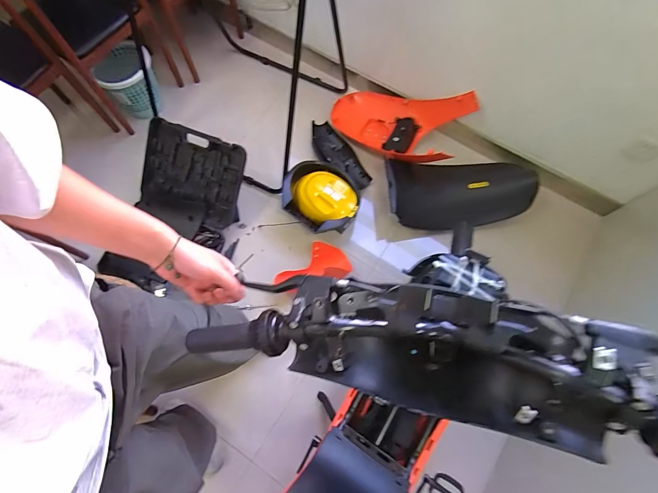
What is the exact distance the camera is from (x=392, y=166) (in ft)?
4.539

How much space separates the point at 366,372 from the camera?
47.0 centimetres

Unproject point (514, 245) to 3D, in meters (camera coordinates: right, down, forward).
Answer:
(0.877, -0.003, 1.714)

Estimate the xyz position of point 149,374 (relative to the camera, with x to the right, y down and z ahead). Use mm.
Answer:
(-321, 229, 616)

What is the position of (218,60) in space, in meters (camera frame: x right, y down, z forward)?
(-0.521, -0.871, 1.635)

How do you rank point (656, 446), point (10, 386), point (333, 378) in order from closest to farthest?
point (10, 386) < point (656, 446) < point (333, 378)

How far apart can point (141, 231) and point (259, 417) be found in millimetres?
1005

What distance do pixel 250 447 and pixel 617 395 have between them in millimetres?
1131

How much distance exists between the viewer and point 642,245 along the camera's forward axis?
53.89 inches

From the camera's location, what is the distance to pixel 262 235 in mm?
1399

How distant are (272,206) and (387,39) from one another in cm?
77.5

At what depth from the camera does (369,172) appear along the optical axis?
4.766 feet

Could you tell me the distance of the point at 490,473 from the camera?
116.7cm

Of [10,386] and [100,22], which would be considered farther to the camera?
[100,22]

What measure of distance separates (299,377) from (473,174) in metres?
1.019

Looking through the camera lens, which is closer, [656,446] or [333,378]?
[656,446]

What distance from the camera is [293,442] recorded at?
3.849 ft

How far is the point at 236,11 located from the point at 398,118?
92.4 cm

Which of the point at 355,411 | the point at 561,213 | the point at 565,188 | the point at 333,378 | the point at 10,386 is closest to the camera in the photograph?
the point at 10,386

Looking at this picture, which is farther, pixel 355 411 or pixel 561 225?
pixel 561 225

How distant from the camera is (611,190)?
1.360 metres

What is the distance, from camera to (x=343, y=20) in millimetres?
1270

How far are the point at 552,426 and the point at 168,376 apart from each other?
0.606 meters
